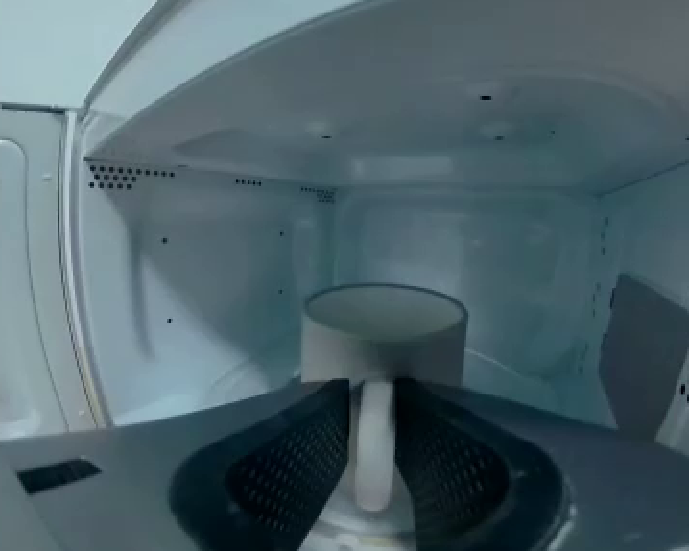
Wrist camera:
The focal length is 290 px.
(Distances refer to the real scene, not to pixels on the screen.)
The distance from pixel <373, 361> to pixel <252, 227> is 19.9 cm.
The straight-line distance between pixel <590, 369> and pixel <275, 294> is 29.1 cm.
Along the optical axis, pixel <169, 335> lies beyond pixel <590, 369> by 4.9 cm.
The image puts pixel <373, 361> at a depth of 11.8 cm.
The difference in camera distance, pixel <252, 227> minus pixel <194, 173>, is 6.6 cm.
